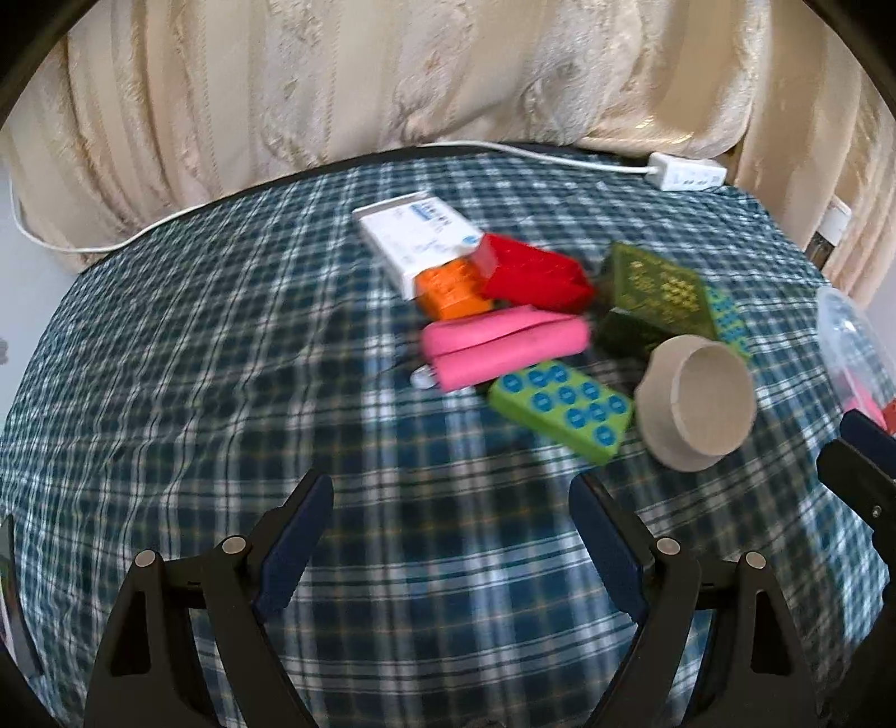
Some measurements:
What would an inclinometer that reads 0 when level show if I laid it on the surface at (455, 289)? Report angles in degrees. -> 7 deg
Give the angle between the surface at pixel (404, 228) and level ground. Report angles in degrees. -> 1 deg
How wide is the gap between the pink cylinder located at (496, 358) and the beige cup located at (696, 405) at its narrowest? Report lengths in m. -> 0.03 metres
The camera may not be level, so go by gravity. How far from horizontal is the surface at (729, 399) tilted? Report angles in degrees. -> 30 deg
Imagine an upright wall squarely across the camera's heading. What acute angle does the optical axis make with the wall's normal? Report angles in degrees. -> 52 deg
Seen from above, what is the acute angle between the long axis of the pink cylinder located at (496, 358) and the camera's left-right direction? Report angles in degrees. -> 22 deg
